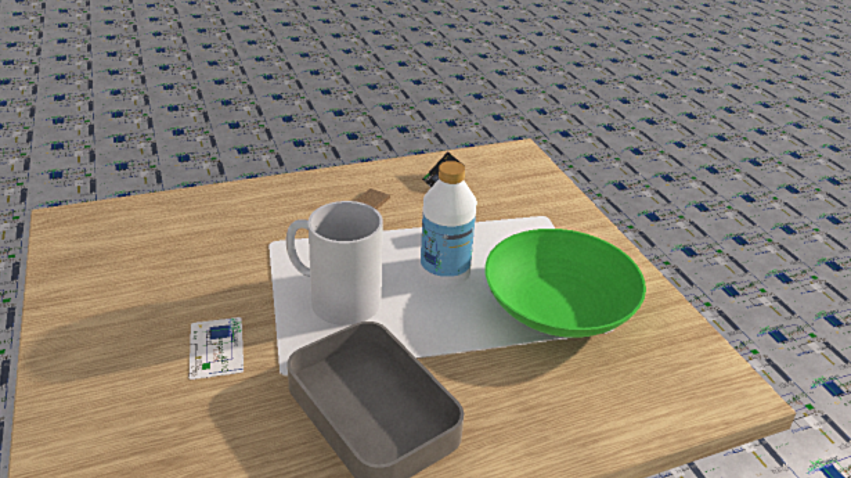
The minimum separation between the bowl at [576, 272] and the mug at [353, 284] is 11.9 centimetres.
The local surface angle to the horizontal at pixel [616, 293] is 36 degrees.
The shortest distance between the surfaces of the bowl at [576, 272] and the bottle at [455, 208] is 2.4 centimetres.
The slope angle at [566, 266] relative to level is 32 degrees.
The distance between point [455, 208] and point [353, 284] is 14.5 centimetres.
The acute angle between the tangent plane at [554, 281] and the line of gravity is 87 degrees.
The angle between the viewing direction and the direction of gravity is 54 degrees.
